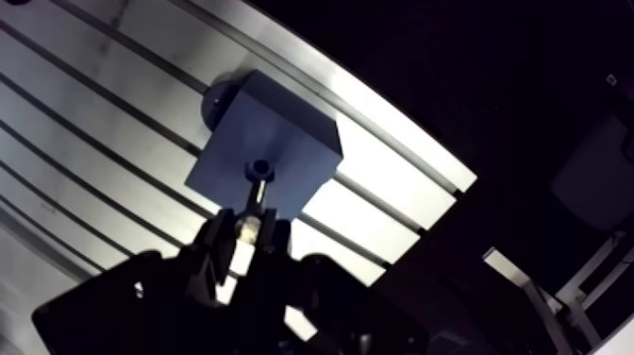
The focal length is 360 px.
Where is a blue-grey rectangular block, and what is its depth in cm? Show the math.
Position in the image: (274, 129)
Endpoints: (218, 125), (318, 186)
Apparent size = sqrt((318 - 218)^2 + (186 - 125)^2) = 117 px
Physical size: about 7.2 cm
Depth = focal length * physical size / apparent size = 360 * 7.2 / 117 = 22.2 cm
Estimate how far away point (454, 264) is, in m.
1.59
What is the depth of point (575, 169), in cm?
74.1
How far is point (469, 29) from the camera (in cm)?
105.7
